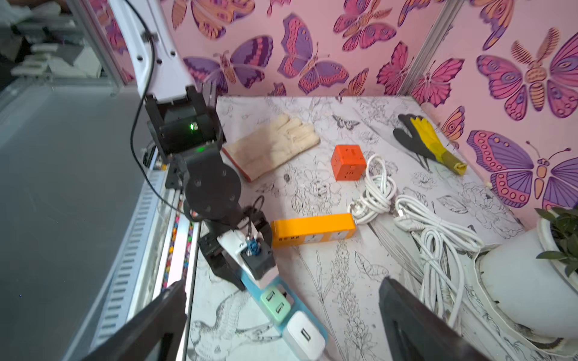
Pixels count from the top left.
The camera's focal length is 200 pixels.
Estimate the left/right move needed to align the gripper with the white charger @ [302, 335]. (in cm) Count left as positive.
-2.1
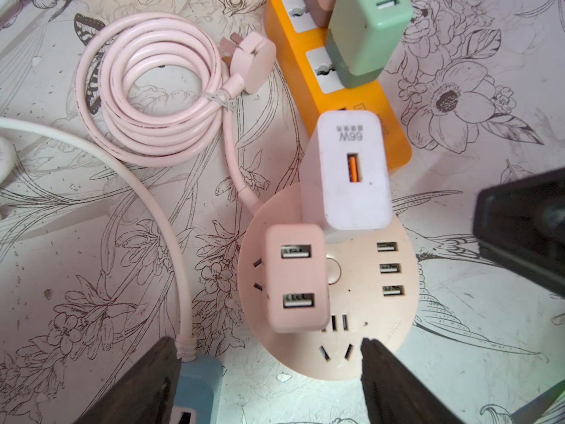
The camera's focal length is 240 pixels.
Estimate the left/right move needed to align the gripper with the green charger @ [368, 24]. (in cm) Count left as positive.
-4.9
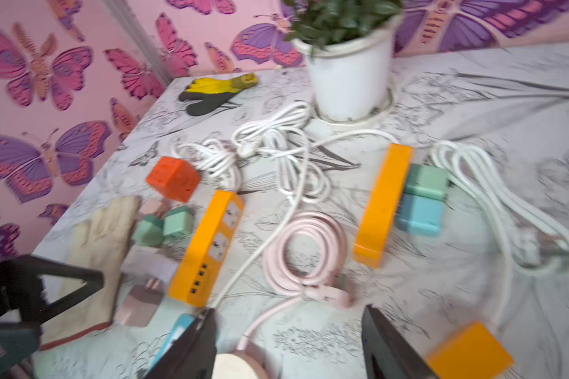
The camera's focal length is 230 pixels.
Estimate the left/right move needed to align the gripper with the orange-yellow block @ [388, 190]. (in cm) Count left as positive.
-12.2
